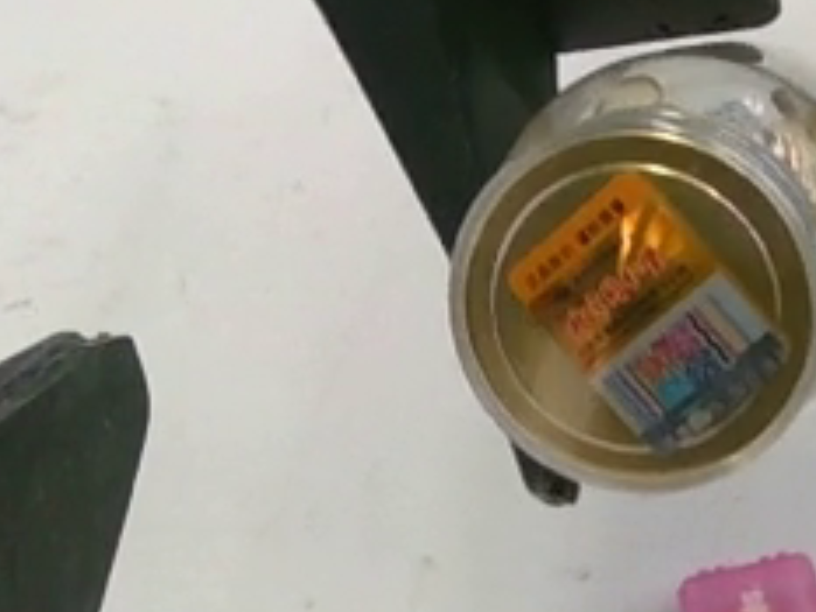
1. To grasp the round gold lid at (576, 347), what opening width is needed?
I'd say 1.5 in.
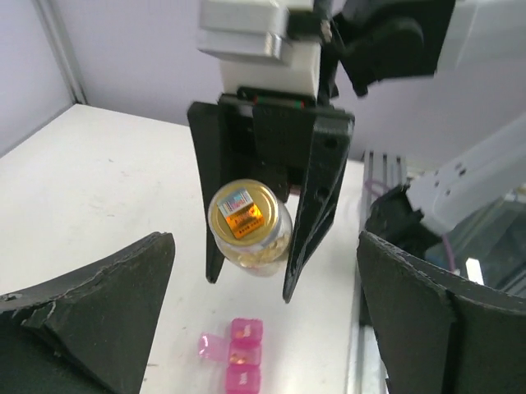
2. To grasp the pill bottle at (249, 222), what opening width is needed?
I'd say 1.8 in.
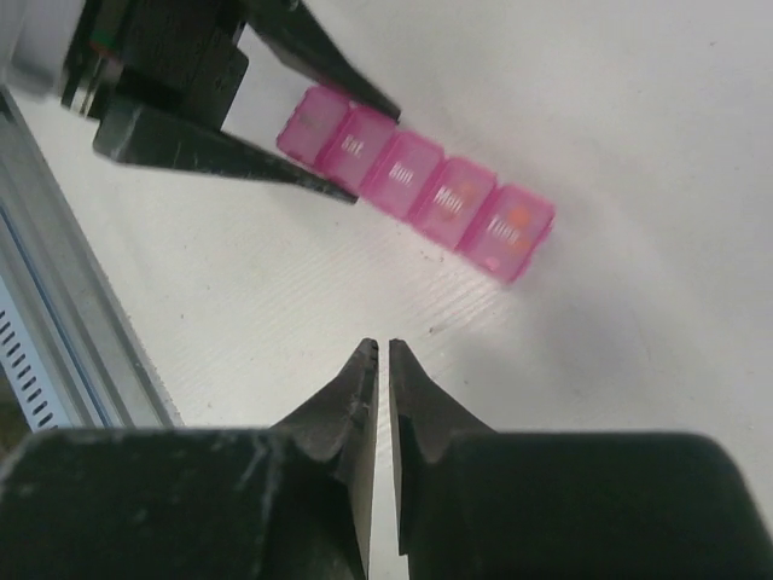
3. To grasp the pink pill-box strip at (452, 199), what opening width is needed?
I'd say 1.5 in.
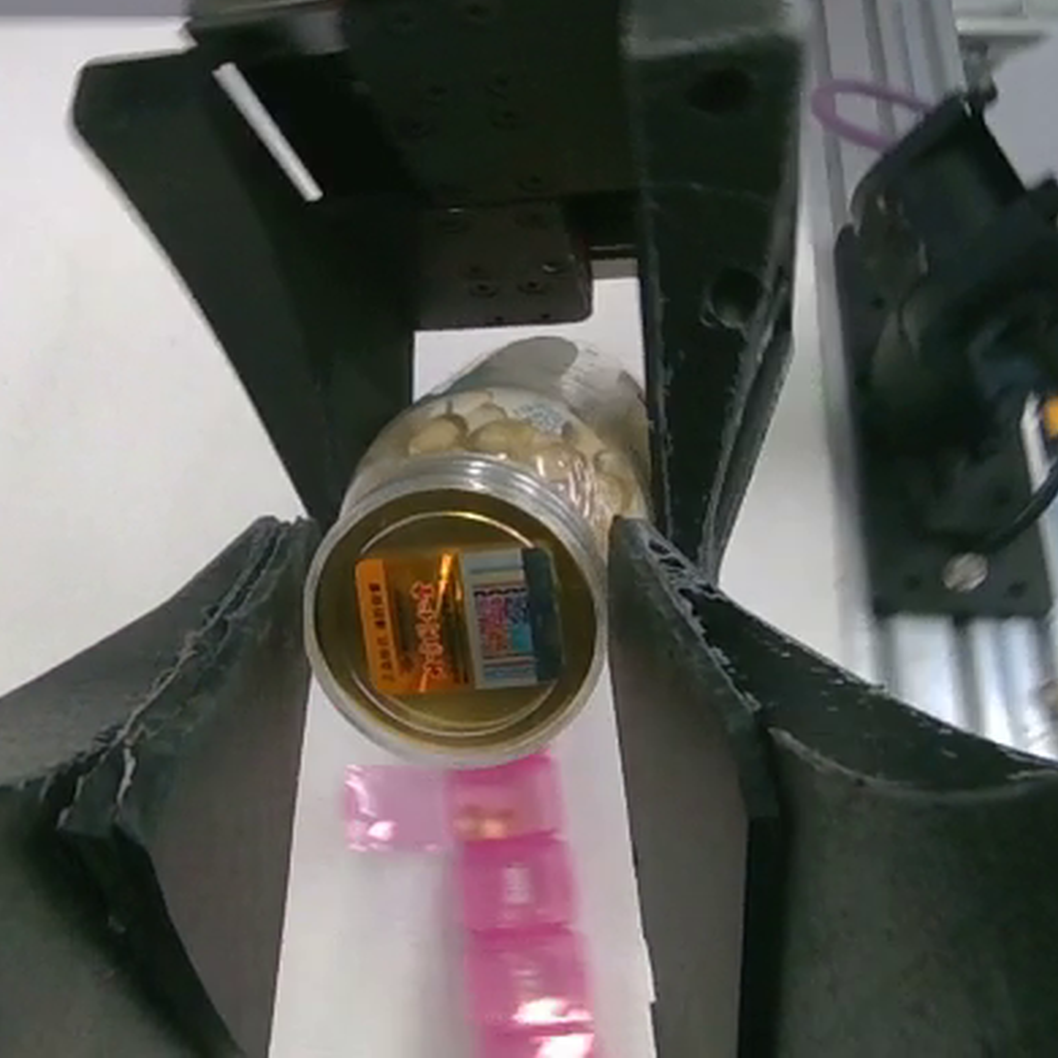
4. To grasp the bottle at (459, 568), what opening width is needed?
I'd say 1.4 in.
